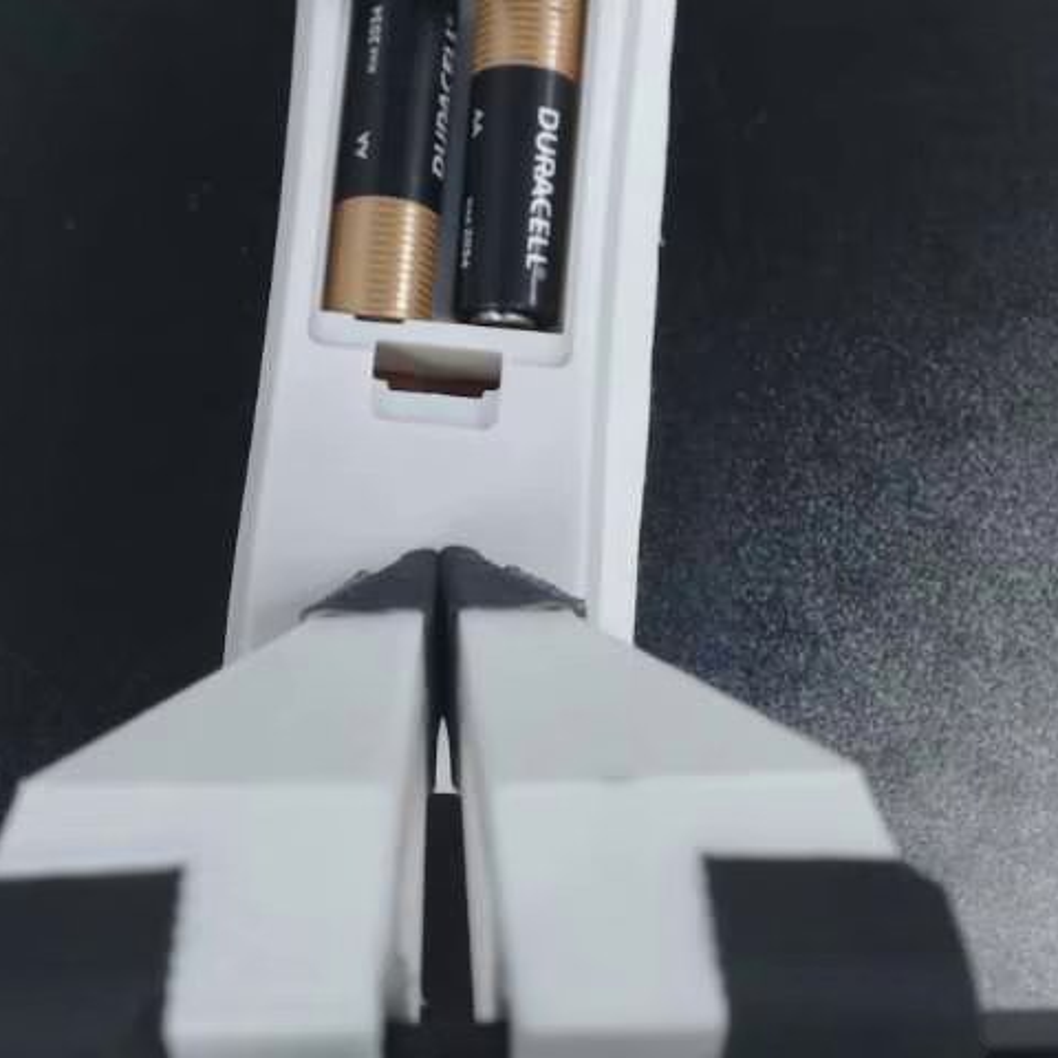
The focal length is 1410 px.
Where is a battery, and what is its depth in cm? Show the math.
Pixel: (393, 166)
Edges: (340, 152), (448, 162)
Span in pixels = √((448 - 340)² + (162 - 152)²) = 108 px
Real span ≈ 1.4 cm
Depth = focal length × real span / span in pixels = 1410 × 1.4 / 108 = 18.3 cm
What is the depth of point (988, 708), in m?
0.200
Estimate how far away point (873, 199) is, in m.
0.206
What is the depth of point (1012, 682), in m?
0.200
